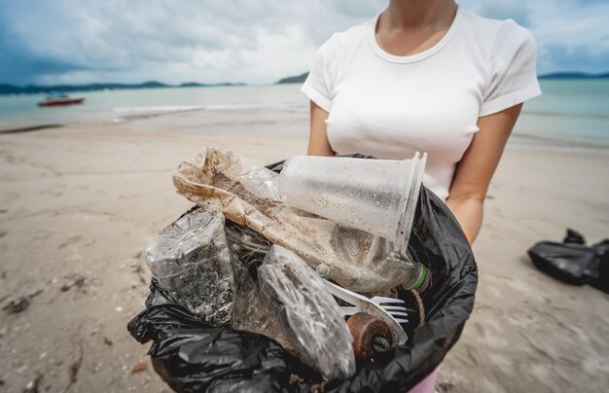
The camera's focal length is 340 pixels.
Euclidean distance the plastic wrapper seen at (290,224) to the clear plastic cup seen at (357,193) (centimeters): 7.3
estimated depth of the plastic wrapper seen at (290,224) (centimeters): 32.6
the clear plastic cup seen at (357,193) z distance from camera (centimeters): 34.0
foreground pick, pixel (313,225) vs pixel (466,145): pixel (313,225)
